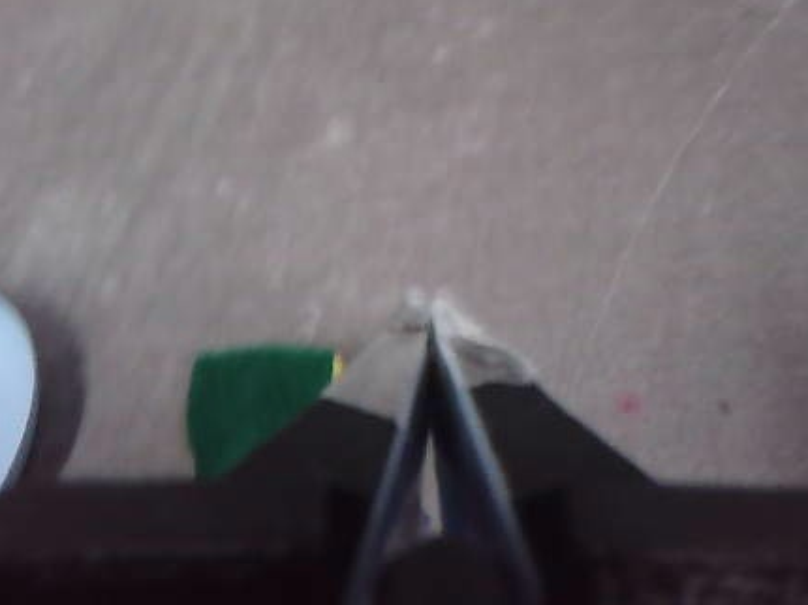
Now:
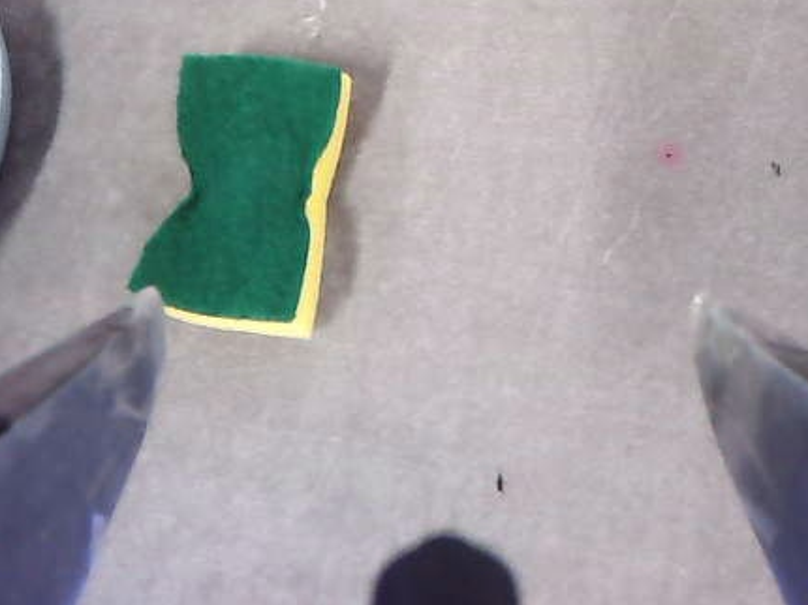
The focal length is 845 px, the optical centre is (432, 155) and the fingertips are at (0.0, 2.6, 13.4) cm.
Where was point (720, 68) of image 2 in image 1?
[660, 327]
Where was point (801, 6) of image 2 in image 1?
[716, 272]
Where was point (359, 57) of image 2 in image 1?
[350, 351]
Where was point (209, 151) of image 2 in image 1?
[214, 434]
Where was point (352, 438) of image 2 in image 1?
out of view
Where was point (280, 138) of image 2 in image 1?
[279, 413]
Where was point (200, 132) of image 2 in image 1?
[206, 419]
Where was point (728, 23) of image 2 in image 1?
[659, 291]
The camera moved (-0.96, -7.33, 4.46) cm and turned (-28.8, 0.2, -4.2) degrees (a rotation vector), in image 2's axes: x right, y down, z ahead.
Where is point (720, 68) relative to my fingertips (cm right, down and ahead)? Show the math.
In image 1: (660, 327)
Lens distortion: small
Without the rotation = (660, 327) rotated by (28.8, -0.2, 4.2) degrees = (664, -91)
Shift in y = -91 - 68 = -159 px
Pixels from centre = -91 - 155 = -246 px
Depth = (focal length * move down - pixels from centre * move ahead) / shift = (845 * (-7.33) - (-246) * 4.46) / (-159) = (-6193.85 - (-1097.16)) / (-159) = -5096.69 / (-159) = 32.1 cm
Right of the camera = (x - centre x) * depth / focal length = (720 - 432) * 32.1 / 845 = 10.9 cm
Down from the camera = (y - centre y) * depth / focal length = (68 - 155) * 32.1 / 845 = -3.3 cm
Offset = (right, down, depth) - fingertips = (10.9, -3.3, 32.1) - (0.0, 2.6, 13.4) = (10.9, -5.9, 18.7) cm
Between the fingers? no
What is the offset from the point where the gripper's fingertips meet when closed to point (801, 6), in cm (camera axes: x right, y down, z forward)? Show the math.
In image 1: (716, 272)
Lens distortion: small
Without the rotation = (716, 272) rotated by (28.8, -0.2, 4.2) degrees = (734, -145)
Shift in y = -145 - 6 = -151 px
Pixels from centre = -145 - 155 = -300 px
Depth = (focal length * move down - pixels from centre * move ahead) / shift = (845 * (-7.33) - (-300) * 4.46) / (-151) = (-6193.85 - (-1338)) / (-151) = -4855.85 / (-151) = 32.2 cm
Right of the camera = (x - centre x) * depth / focal length = (801 - 432) * 32.2 / 845 = 14.1 cm
Down from the camera = (y - centre y) * depth / focal length = (6 - 155) * 32.2 / 845 = -5.7 cm
Offset = (right, down, depth) - fingertips = (14.1, -5.7, 32.2) - (0.0, 2.6, 13.4) = (14.1, -8.3, 18.8) cm
Between the fingers? no
